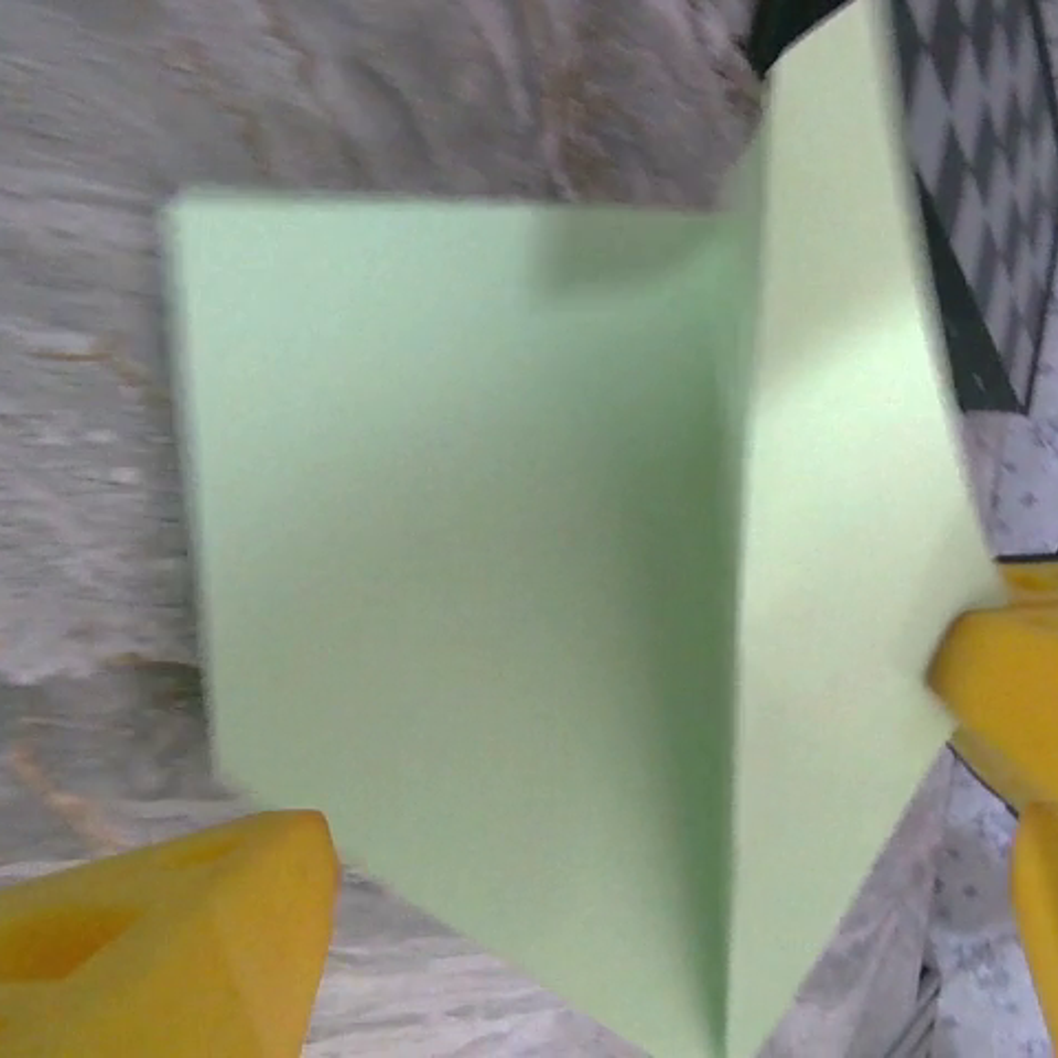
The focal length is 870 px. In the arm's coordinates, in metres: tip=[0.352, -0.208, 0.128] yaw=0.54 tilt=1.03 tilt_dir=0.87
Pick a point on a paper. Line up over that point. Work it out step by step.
Paper: at (545, 567)
Spot straight below the gripper: (138, 671)
Gap right in the image ≈ 0.041 m
Gap up in the image ≈ 0.018 m
Image right, in the arm's axes = (cos(yaw), sin(yaw)) = (cos(0.54), sin(0.54)) = (0.858, 0.514)
Image up, in the arm's axes = (-sin(yaw), cos(yaw)) = (-0.514, 0.858)
Move = gap right × image right + gap up × image up = 0.041 × (0.858, 0.514) + 0.018 × (-0.514, 0.858) = (0.026, 0.037) m
Goal = tip + move = (0.352, -0.208) + (0.026, 0.037) = (0.378, -0.171) m
Distance to move = √(0.026² + 0.037²) = 0.045 m
Lined up before the move (within 0.02 m)? 0.045 ≥ 0.02, so no
